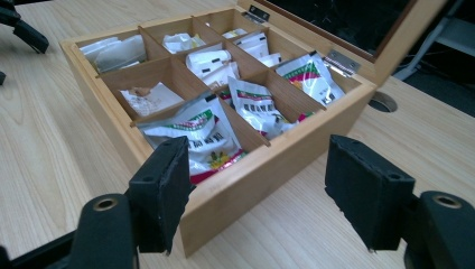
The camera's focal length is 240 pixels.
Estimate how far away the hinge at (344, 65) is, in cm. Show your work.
True span: about 3.7 cm
Edges: (327, 56), (356, 72)
Span in the image = sqrt((356 - 327)^2 + (72 - 56)^2) = 33 px
Distance = focal length * true span / span in the image = 240 * 3.7 / 33 = 26.9 cm
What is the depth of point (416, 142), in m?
0.303
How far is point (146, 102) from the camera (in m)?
0.204
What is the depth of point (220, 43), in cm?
27.0
